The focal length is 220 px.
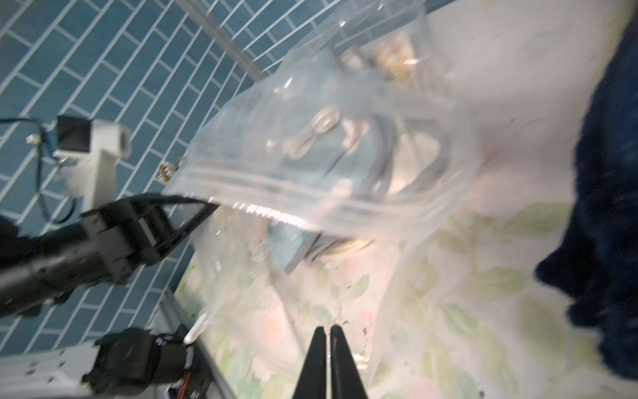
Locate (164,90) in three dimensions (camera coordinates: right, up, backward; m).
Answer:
(-0.445, 0.304, -0.635)

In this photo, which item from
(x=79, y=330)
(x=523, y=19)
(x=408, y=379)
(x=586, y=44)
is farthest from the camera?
(x=79, y=330)

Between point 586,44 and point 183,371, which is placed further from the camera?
point 183,371

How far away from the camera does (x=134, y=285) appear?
63.1 cm

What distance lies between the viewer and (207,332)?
46.3cm

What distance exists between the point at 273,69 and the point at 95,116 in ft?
1.642

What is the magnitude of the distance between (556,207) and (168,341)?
1.922 feet

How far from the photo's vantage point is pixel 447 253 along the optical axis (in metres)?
0.244

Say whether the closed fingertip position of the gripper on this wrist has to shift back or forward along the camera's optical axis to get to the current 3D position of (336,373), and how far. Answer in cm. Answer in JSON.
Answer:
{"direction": "back", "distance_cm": 2.7}

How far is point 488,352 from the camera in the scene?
0.634ft

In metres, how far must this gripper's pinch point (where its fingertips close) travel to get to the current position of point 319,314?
0.238

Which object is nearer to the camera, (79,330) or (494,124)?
(494,124)

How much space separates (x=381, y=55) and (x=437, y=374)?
42.1cm

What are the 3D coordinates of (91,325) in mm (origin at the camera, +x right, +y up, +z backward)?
(-590, -288, -575)

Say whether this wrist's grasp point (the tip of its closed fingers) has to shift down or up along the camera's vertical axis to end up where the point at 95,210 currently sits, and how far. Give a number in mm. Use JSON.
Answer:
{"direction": "up", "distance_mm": 46}

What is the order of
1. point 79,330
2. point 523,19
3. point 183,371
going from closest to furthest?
point 523,19, point 183,371, point 79,330

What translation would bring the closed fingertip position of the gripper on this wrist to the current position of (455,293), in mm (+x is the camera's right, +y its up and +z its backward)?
(135, -33, -130)

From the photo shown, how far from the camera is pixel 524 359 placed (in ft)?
0.586

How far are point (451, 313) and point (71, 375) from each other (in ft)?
1.718

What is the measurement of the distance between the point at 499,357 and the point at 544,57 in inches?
12.37

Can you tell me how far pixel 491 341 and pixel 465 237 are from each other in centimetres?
9.0

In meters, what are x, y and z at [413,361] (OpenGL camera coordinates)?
(0.093, -0.146, -0.224)

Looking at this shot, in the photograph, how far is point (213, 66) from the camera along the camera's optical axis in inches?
28.34

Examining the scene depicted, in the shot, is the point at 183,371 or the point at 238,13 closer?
the point at 183,371

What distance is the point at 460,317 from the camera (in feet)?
0.703

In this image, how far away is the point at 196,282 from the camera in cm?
59.0

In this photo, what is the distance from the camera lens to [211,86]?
720 mm
